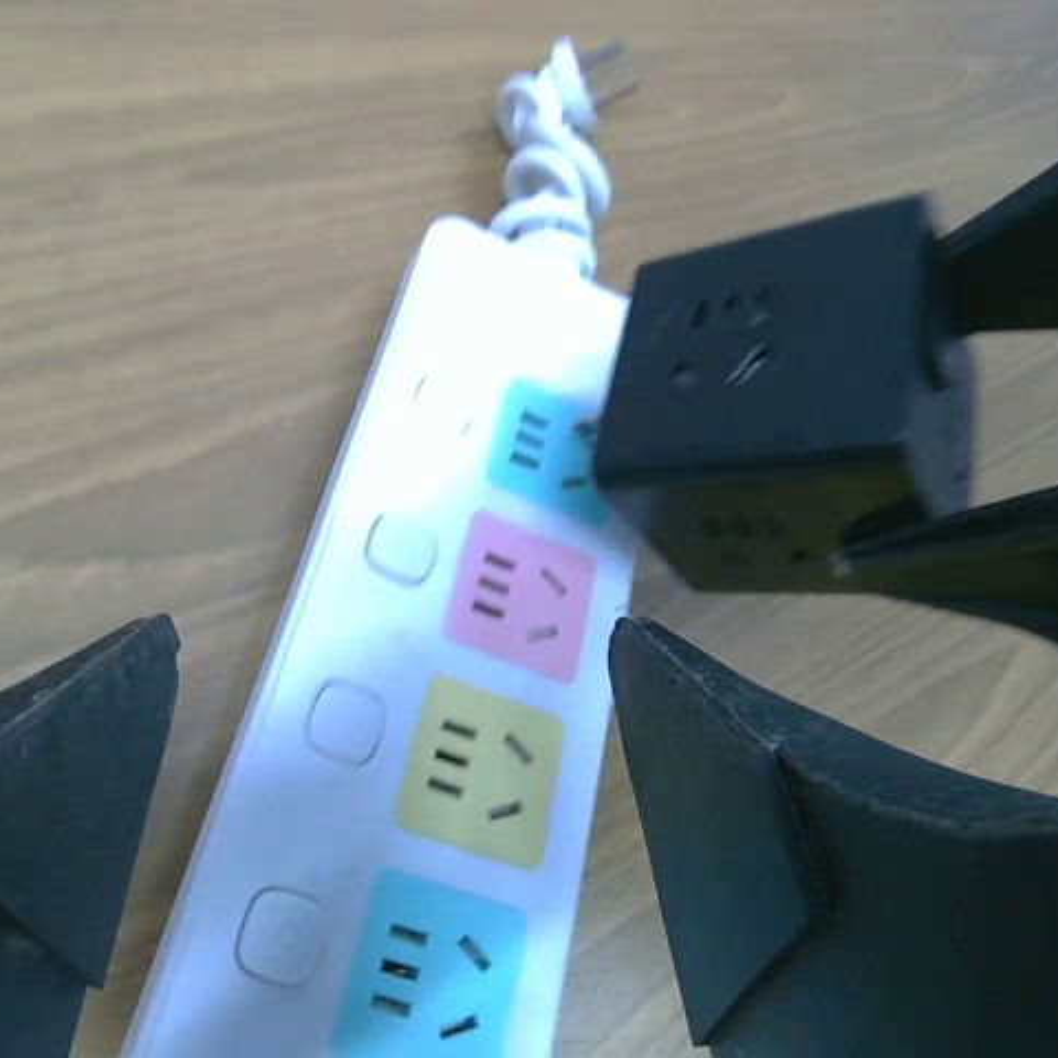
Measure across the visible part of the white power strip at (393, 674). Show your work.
Physical size ≈ 7.7 cm
Endpoints: (276, 632), (602, 750)
Size in pixels = √((602 − 276)² + (750 − 632)²) = 347 px
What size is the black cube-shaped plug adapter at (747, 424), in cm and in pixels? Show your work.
Physical size ≈ 7.6 cm
Endpoints: (596, 463), (970, 367)
Size in pixels = √((970 − 596)² + (463 − 367)²) = 386 px
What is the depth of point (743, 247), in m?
0.18
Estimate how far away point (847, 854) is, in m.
0.07
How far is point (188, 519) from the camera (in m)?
0.21
